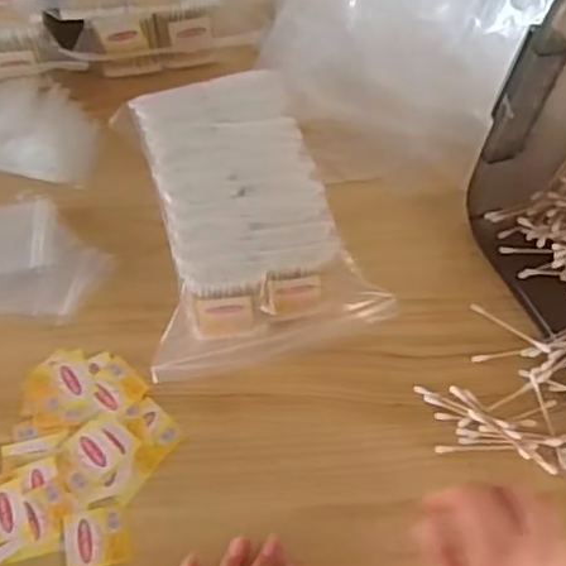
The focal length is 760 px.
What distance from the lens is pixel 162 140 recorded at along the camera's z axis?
1.958 feet

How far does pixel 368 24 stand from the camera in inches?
25.34

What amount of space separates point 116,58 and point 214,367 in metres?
0.315

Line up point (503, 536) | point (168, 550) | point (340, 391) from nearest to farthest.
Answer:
point (503, 536)
point (168, 550)
point (340, 391)

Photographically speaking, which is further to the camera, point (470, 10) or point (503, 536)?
point (470, 10)

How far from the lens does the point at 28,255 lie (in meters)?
0.618

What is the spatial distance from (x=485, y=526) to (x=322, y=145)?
14.34 inches

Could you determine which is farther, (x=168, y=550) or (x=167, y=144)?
(x=167, y=144)

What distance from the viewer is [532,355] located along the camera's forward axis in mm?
573

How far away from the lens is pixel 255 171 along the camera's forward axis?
58.8cm

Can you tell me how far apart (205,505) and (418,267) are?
304 mm

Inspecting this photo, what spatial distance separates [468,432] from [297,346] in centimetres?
13.8

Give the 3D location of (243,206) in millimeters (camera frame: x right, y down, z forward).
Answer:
(-30, -58, 573)

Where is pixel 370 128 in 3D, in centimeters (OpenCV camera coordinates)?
(7.7, -13.8, 67.8)

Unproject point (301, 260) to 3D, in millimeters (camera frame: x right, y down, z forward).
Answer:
(13, -17, 553)

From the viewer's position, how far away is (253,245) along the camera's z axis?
55.7 centimetres

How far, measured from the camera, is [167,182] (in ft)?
1.898

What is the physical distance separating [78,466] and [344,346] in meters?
0.213

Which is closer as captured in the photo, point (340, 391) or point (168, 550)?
point (168, 550)

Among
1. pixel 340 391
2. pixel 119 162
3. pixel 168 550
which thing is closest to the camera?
pixel 168 550

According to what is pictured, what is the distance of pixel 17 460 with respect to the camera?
546 millimetres

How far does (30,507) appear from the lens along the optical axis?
1.737 feet

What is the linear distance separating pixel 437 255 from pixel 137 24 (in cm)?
34.4
